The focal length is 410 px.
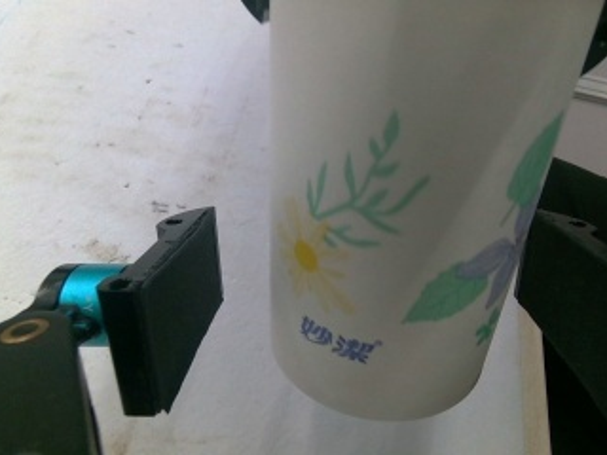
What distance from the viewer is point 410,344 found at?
8.1cm

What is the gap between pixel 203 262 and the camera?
99 mm

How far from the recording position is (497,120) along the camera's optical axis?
0.063 metres

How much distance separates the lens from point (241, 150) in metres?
0.209

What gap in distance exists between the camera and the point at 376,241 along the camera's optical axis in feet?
0.237

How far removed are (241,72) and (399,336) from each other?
0.197 meters

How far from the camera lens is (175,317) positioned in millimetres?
83

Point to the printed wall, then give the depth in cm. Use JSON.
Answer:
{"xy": [404, 207], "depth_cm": 6.8}

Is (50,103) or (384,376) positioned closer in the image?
(384,376)

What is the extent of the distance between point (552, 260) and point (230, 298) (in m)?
0.122

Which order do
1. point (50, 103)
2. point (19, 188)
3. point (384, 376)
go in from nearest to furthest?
point (384, 376) < point (19, 188) < point (50, 103)

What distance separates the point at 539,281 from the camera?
0.296ft

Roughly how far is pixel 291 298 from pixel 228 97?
0.166m

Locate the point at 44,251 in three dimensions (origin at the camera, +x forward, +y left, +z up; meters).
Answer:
(0.184, 0.111, -0.010)

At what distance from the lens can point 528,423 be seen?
0.483 ft

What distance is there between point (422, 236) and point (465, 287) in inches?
0.60

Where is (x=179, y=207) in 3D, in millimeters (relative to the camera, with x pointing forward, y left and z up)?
(193, 57, 9)
